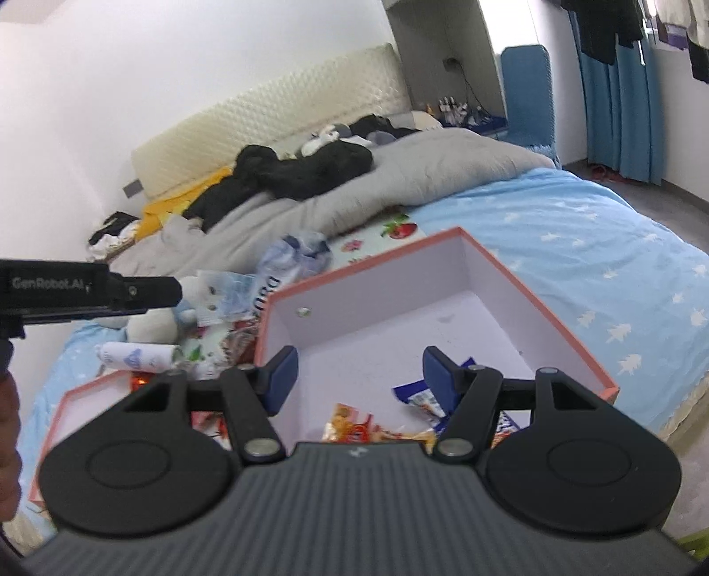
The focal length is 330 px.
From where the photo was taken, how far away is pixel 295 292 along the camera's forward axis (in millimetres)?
484

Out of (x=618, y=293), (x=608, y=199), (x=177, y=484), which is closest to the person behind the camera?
(x=177, y=484)

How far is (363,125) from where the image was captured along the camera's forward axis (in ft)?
5.182

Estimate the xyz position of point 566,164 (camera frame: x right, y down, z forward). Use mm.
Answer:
(1424, -754, 1856)

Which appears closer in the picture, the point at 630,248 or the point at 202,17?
the point at 630,248

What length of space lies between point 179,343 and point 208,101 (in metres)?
1.710

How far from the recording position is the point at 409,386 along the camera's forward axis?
14.38 inches

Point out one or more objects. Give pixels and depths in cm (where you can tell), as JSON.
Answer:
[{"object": "box lid", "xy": [71, 412]}, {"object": "orange pack", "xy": [350, 426], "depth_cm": 34.2}]

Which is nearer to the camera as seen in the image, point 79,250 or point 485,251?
point 485,251

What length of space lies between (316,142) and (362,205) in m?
0.918

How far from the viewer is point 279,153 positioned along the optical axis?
182.4cm

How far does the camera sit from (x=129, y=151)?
1.715 metres

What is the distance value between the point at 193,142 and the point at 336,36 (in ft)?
3.594

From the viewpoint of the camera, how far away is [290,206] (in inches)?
36.02

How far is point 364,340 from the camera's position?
0.502 m

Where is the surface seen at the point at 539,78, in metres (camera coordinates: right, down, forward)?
(0.872, -0.949, 1.220)

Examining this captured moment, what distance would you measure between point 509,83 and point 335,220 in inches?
55.39

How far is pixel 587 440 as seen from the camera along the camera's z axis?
4.8 cm
